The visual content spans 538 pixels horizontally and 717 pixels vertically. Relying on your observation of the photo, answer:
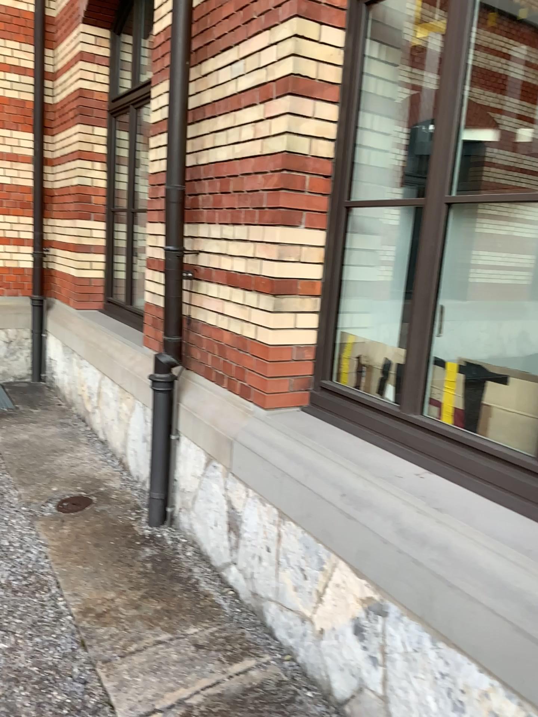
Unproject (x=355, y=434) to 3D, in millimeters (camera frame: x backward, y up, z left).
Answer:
(-2342, -329, -346)

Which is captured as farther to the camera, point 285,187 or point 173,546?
point 173,546

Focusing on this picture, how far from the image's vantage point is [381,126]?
2643 millimetres

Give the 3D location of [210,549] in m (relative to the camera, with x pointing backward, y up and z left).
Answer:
(-2.81, -0.94, 0.27)

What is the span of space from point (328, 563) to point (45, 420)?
3338 millimetres

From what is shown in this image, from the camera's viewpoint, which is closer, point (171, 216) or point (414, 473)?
point (414, 473)

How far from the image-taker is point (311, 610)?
82.9 inches

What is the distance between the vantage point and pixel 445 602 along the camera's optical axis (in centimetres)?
159

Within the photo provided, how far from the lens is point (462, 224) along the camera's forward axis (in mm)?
2566

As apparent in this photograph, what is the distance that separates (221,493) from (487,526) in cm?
136

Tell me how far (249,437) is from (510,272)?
4.10 feet

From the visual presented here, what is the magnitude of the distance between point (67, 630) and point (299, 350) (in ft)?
4.80

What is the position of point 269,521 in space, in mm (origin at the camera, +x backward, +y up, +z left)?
(-2373, -679, -4)

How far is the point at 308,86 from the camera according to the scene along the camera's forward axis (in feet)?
7.86

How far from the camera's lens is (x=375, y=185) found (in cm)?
270

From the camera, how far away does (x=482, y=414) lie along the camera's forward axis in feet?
6.42

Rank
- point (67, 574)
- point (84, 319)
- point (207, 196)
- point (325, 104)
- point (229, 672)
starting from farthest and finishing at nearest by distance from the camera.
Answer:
point (84, 319) → point (207, 196) → point (67, 574) → point (325, 104) → point (229, 672)

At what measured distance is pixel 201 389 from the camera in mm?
3014

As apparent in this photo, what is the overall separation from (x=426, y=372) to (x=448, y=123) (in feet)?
2.97

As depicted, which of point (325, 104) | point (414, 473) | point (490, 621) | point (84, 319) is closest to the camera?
point (490, 621)

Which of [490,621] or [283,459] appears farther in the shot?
[283,459]

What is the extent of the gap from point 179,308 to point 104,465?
1390 mm

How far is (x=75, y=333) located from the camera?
484cm
